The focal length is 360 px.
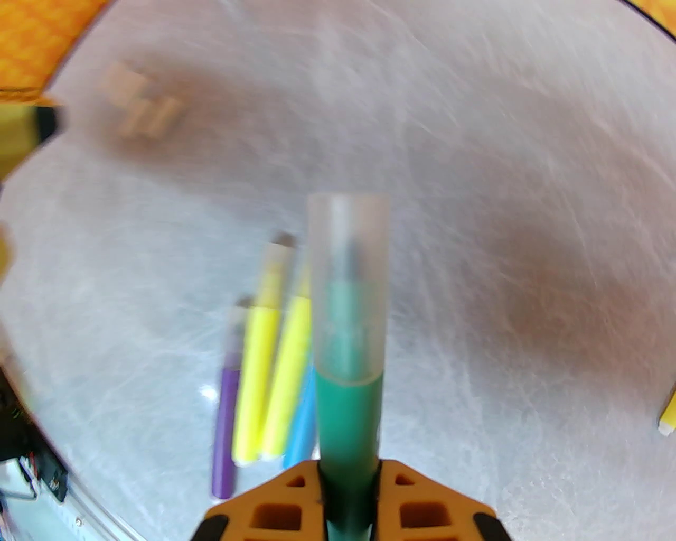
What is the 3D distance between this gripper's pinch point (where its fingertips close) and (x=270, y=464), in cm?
13.1

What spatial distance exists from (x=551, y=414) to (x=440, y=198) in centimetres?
14.1

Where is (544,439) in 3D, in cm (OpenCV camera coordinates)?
(11.9, 8.7, 16.9)

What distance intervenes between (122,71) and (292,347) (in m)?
0.332

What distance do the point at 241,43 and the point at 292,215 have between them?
0.167m

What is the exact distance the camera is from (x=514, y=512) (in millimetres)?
168

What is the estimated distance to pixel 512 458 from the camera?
172 millimetres

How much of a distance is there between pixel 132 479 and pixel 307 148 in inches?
11.18

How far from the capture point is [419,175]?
0.631 feet

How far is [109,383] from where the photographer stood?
8.83 inches

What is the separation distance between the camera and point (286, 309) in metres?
0.198

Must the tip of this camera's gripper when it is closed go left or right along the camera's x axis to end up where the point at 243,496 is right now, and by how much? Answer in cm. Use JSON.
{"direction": "left", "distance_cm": 2.5}

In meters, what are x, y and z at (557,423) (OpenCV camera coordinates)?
(0.127, 0.078, 0.169)

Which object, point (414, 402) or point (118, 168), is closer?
point (414, 402)

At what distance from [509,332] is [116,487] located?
1.074 feet

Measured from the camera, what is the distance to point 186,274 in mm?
215

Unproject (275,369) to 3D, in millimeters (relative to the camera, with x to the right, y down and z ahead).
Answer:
(-36, 42, 188)

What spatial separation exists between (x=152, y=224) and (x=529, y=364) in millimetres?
261

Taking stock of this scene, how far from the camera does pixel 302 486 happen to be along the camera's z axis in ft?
0.247

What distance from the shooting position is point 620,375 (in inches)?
6.37

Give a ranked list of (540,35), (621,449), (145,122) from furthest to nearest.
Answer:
(145,122)
(540,35)
(621,449)

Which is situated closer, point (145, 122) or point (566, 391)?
point (566, 391)

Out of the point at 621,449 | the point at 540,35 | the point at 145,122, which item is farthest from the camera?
the point at 145,122

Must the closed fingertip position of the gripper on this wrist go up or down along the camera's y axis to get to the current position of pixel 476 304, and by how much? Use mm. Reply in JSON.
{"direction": "up", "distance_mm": 42}

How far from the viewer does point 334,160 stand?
202 mm

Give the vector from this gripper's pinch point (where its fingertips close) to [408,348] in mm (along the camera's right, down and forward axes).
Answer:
(33, -18, 98)

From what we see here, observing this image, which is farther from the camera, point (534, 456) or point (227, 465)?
point (227, 465)
